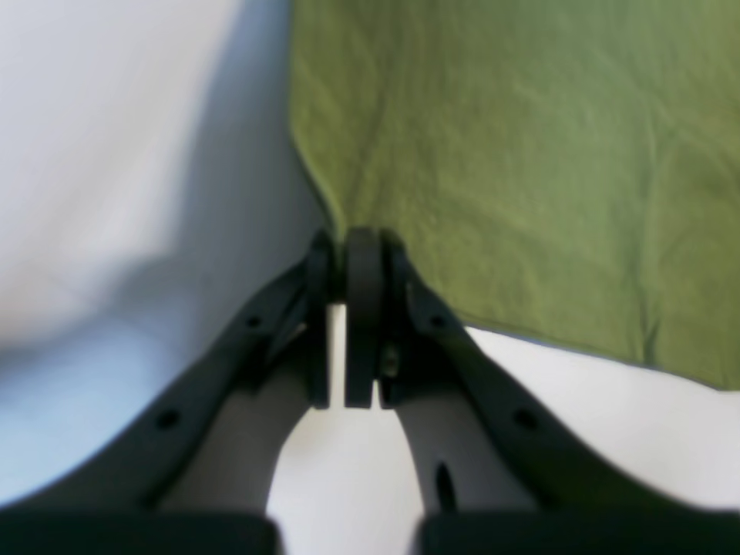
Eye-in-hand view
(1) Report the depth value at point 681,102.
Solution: about 0.260 meters
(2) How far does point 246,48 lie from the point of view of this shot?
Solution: about 0.130 meters
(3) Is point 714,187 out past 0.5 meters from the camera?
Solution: no
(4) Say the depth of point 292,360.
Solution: about 0.089 meters
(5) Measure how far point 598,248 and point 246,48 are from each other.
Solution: about 0.189 meters
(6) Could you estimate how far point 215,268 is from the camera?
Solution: about 0.127 meters
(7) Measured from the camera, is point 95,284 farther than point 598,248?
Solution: no
